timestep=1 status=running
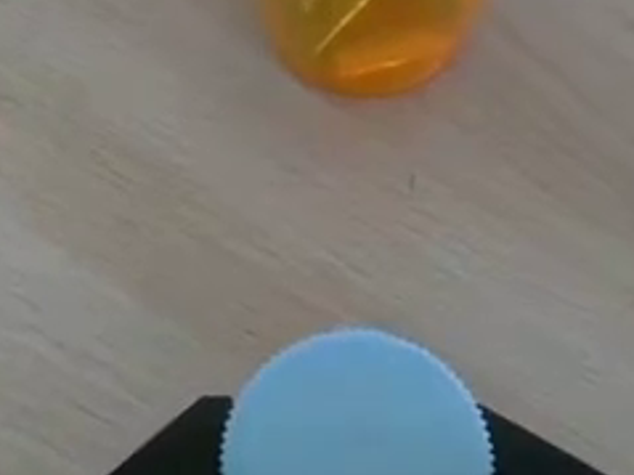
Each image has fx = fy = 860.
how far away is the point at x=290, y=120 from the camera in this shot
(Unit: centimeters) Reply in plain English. The point at x=290, y=120 has a depth from the camera of 14.7 centimetres.
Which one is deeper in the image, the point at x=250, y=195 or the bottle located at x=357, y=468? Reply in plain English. From the camera's viewpoint, the farther of the bottle located at x=357, y=468 and the point at x=250, y=195 is the point at x=250, y=195.
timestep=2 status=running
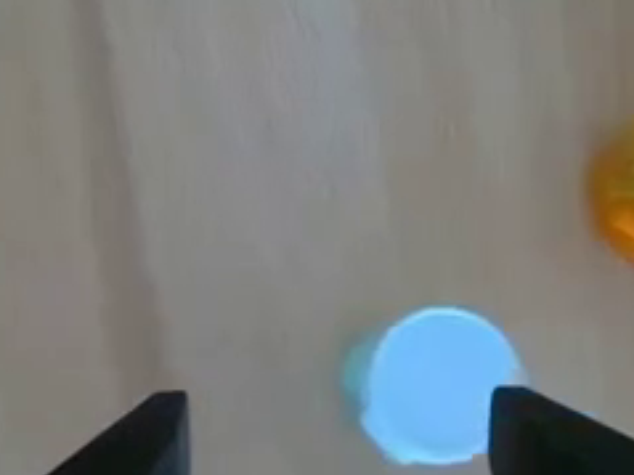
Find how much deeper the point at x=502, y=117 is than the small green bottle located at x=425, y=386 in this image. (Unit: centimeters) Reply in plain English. The depth of the point at x=502, y=117 minus the depth of the small green bottle located at x=425, y=386 comes out to 7.1 centimetres.
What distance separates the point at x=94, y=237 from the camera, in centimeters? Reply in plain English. The z-distance from the camera to the point at x=94, y=237 is 34.6 centimetres.
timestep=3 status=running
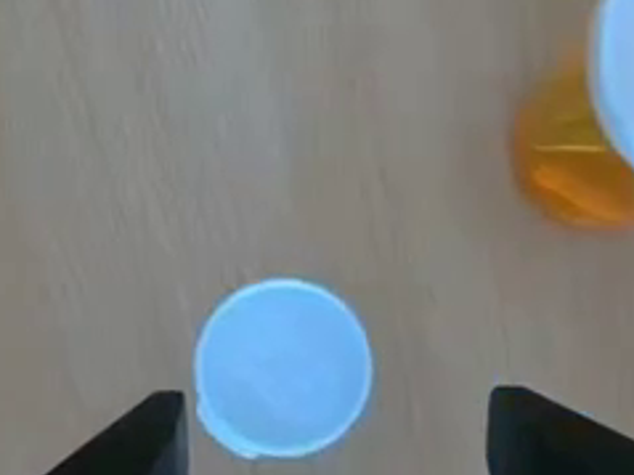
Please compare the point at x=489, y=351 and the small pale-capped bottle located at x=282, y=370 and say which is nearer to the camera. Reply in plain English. Of the point at x=489, y=351 and the small pale-capped bottle located at x=282, y=370, nearest the camera position is the small pale-capped bottle located at x=282, y=370.
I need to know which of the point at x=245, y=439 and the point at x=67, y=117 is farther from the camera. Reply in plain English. Of the point at x=245, y=439 and the point at x=67, y=117, the one sitting further away is the point at x=67, y=117.
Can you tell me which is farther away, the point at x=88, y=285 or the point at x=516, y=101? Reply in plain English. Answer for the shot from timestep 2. Between the point at x=516, y=101 and the point at x=88, y=285, the one that lies farther from the camera is the point at x=88, y=285.
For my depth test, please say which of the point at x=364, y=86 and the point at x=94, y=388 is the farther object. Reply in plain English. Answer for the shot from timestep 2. Looking at the point at x=364, y=86 and the point at x=94, y=388, the one further back is the point at x=94, y=388.
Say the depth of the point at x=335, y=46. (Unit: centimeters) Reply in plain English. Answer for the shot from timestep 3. Judging by eye, the point at x=335, y=46 is 18.9 centimetres from the camera.
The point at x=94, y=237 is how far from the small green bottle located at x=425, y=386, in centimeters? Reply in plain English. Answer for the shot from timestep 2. Between the small green bottle located at x=425, y=386 and the point at x=94, y=237, the distance is 23.3 centimetres.
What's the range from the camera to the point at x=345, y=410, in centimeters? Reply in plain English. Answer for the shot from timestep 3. The point at x=345, y=410 has a depth from the camera of 12.1 centimetres.
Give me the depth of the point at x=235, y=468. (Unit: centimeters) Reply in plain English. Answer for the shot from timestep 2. Measured from the camera, the point at x=235, y=468 is 19.8 centimetres away.
